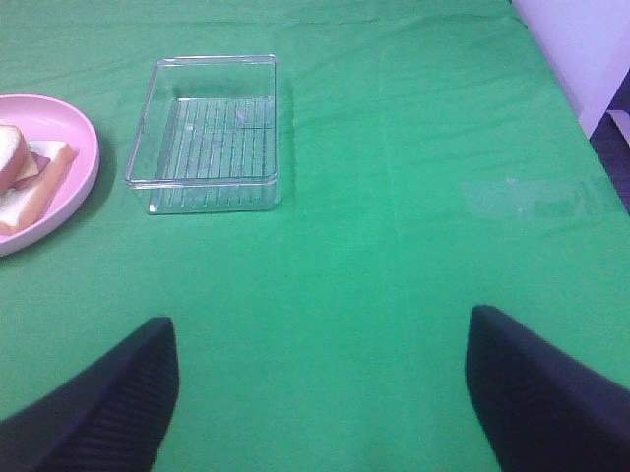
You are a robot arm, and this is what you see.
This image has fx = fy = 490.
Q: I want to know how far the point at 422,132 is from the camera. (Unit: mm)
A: 536 mm.
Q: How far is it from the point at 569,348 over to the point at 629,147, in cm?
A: 113.9 cm.
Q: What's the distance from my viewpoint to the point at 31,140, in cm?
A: 51.0 cm.
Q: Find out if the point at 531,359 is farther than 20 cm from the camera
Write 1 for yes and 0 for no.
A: 0
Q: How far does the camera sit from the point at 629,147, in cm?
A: 128.8 cm.
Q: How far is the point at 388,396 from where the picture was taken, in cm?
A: 35.3 cm.
